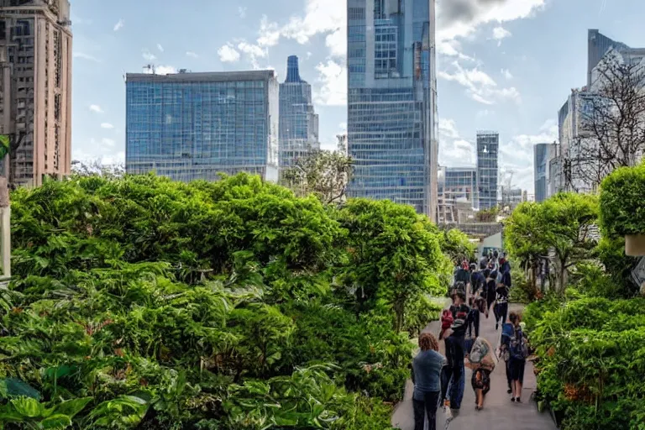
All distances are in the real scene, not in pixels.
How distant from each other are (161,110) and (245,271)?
70973 millimetres

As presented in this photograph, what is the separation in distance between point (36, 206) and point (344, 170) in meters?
20.1

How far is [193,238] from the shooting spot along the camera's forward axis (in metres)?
7.66

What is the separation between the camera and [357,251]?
948 centimetres

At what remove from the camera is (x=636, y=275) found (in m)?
8.98

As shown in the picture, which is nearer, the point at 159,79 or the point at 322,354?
the point at 322,354

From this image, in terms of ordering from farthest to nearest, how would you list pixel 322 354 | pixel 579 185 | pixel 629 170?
1. pixel 579 185
2. pixel 629 170
3. pixel 322 354

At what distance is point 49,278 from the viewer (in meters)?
5.93

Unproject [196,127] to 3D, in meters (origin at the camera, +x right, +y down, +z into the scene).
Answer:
(-14.78, -10.33, 74.62)

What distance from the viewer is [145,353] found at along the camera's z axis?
14.8 ft

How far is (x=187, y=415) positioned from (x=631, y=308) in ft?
18.0

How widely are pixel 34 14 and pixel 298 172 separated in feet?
56.5

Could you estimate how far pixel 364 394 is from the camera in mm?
7727

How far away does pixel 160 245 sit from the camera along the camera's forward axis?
25.0 feet

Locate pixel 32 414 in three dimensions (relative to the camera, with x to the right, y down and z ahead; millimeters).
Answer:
(-1445, 993, 3158)

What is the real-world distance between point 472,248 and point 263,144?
5282 cm

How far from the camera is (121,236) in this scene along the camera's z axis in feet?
25.2

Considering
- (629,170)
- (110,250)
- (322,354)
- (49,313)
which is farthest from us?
(629,170)

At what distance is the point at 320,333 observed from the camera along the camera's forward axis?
618 centimetres

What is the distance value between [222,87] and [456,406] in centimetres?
6844

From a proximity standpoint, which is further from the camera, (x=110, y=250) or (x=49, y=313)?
(x=110, y=250)

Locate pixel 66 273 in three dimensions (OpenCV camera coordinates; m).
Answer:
(-2.48, 0.57, 6.15)

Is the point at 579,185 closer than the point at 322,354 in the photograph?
No
